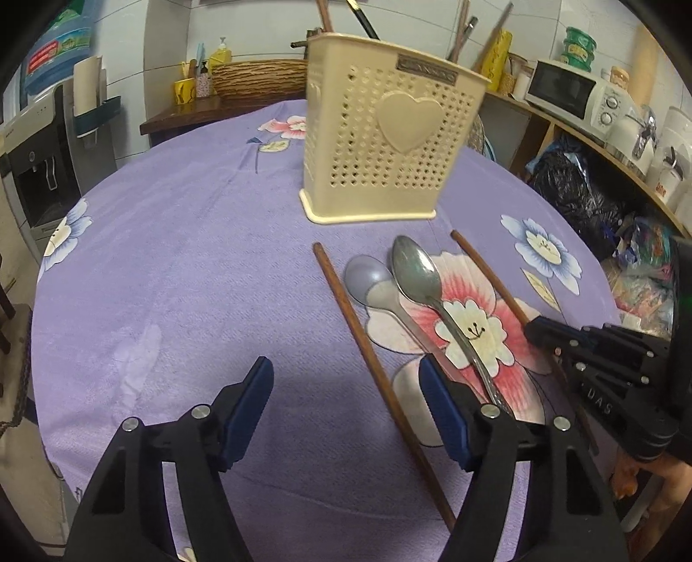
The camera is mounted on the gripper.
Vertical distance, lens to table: 13.4 cm.
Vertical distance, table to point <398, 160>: 6.0 cm.
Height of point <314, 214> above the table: 0.0 cm.
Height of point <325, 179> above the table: 4.0 cm.
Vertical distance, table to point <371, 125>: 8.8 cm.
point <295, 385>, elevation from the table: 0.0 cm.
